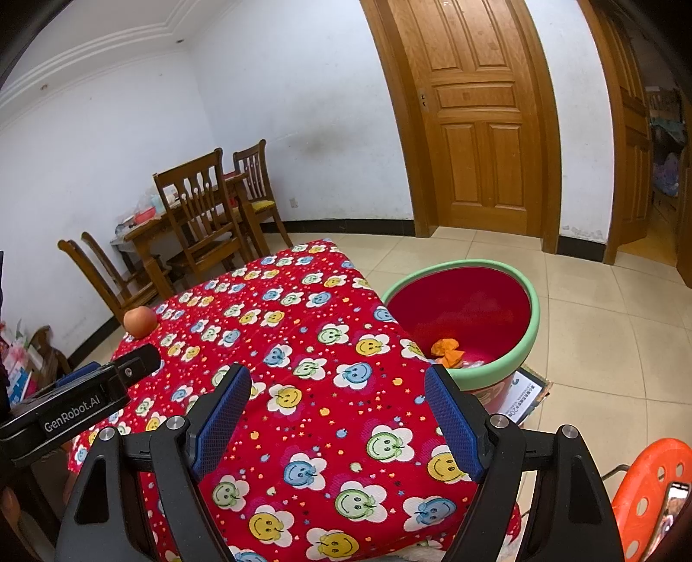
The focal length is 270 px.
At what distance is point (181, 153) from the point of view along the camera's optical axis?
2083 millimetres

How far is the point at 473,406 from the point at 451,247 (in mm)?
1669

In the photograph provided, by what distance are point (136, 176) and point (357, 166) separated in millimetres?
2040

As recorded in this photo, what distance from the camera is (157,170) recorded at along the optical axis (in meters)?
1.929

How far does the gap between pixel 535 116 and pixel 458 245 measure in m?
1.018

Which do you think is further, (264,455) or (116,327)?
(116,327)

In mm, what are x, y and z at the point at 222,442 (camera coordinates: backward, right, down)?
(-79, -42, 52)

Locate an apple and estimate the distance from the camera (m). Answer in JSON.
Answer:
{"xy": [139, 321], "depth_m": 0.436}

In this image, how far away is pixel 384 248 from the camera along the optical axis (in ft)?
5.805

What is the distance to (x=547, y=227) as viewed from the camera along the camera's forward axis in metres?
1.188

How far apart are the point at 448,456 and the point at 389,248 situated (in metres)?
1.664

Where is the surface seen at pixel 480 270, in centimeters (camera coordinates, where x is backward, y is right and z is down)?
(-41.3, 24.1, -4.4)

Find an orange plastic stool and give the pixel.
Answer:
(649, 493)

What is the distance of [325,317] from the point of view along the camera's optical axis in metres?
0.352

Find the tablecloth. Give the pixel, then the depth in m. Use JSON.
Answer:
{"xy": [303, 346], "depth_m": 0.316}

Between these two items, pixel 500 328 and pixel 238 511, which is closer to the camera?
pixel 238 511

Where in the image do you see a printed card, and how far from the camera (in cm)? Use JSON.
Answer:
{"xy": [523, 398], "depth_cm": 41.8}

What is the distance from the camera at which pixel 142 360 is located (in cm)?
12.8

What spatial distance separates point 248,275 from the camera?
1.772 ft

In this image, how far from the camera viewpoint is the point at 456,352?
0.503 metres

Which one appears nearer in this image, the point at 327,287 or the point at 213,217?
the point at 327,287
